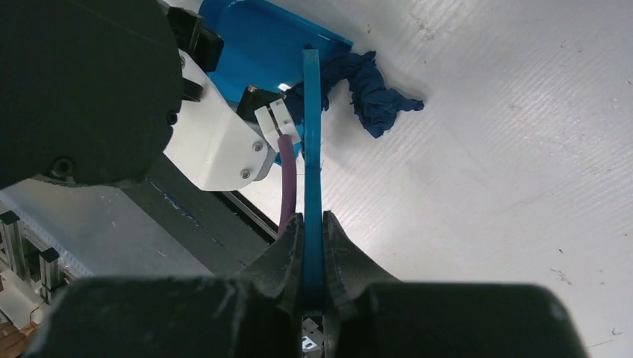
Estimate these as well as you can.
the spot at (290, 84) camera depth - 27 cm
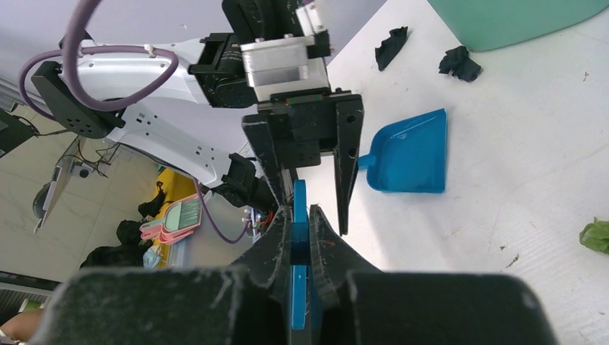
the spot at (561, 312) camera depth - 26 cm
